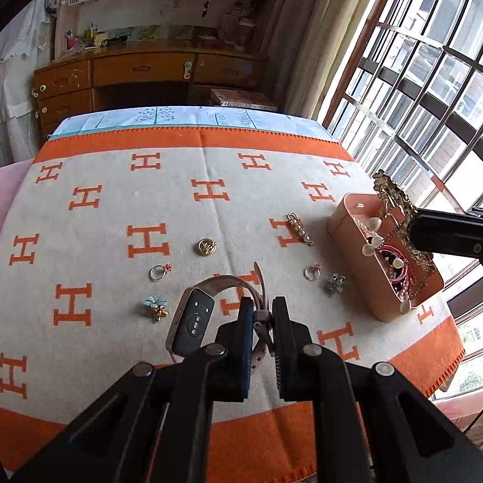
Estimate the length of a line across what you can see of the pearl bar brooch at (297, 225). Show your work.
True span ≈ 5.6 cm
Opposite edges: (288, 212), (311, 246)
Apparent span = √((311 − 288)² + (246 − 212)²) = 41 px
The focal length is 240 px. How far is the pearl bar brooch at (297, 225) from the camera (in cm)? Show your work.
Depth = focal length × true span / apparent span = 240 × 5.6 / 41 = 32.8 cm
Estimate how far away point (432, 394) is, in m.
0.195
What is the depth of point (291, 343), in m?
0.084
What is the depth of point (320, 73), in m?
0.595
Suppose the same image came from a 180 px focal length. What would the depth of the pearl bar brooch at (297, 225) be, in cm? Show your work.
Depth = focal length × true span / apparent span = 180 × 5.6 / 41 = 24.6 cm
